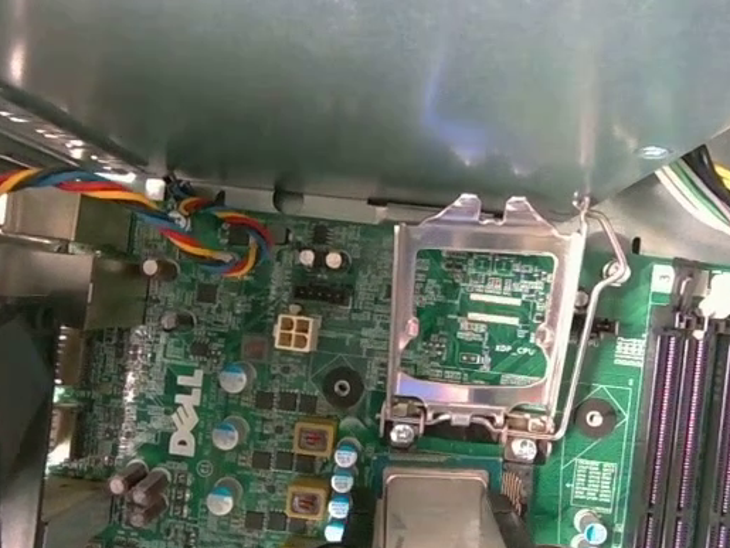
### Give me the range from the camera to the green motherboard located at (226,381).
16.1 cm

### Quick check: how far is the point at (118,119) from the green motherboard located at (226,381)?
7.6 cm

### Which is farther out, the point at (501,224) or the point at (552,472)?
the point at (552,472)

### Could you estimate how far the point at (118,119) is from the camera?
12.2 cm

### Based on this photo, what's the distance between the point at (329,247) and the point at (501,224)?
5.5 cm

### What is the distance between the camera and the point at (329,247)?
16.9 cm

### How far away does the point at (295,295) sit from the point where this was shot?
16.2 cm

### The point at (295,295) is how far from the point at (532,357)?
7.1 cm

